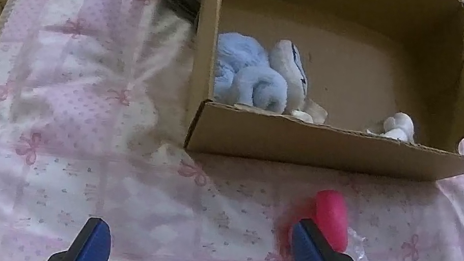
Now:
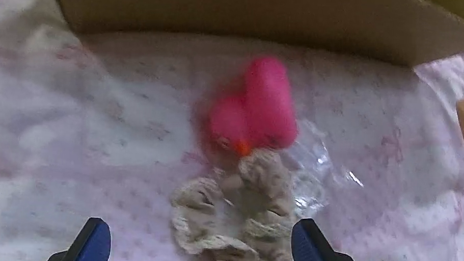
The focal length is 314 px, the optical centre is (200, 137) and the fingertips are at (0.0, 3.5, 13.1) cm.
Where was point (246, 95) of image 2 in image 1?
[315, 217]
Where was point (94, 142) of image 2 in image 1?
[206, 241]
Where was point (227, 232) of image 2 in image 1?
out of view
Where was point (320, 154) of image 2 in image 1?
[359, 253]
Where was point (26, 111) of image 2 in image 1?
[156, 213]
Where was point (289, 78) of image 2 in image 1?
[345, 206]
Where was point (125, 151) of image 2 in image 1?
[227, 249]
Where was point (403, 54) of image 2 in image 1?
[427, 175]
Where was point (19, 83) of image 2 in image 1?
[150, 190]
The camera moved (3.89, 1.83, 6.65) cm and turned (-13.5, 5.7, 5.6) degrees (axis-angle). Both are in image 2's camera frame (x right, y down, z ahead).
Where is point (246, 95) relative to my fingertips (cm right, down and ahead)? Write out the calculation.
In image 1: (315, 217)
Lens distortion: too large to triangulate
Estimated depth ≈ 14.4 cm
Right of the camera = (x − centre x) × depth ÷ focal length = (246 − 200) × 14.4 ÷ 314 = 2.1 cm
Down from the camera = (y − centre y) × depth ÷ focal length = (95 − 137) × 14.4 ÷ 314 = -1.9 cm
From the fingertips = (right, down, depth) − fingertips = (2.1, -1.9, 14.4) − (0.0, 3.5, 13.1) = (2.1, -5.4, 1.3) cm
Between the fingers? no
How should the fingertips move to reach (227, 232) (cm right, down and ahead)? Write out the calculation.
In image 1: out of view, so can't triangulate
Estimated depth ≈ 14.2 cm
Right of the camera = (x − centre x) × depth ÷ focal length = (227 − 200) × 14.2 ÷ 314 = 1.2 cm
Down from the camera = (y − centre y) × depth ÷ focal length = (232 − 137) × 14.2 ÷ 314 = 4.3 cm
From the fingertips = (right, down, depth) − fingertips = (1.2, 4.3, 14.2) − (0.0, 3.5, 13.1) = (1.2, 0.8, 1.1) cm
Between the fingers? maybe
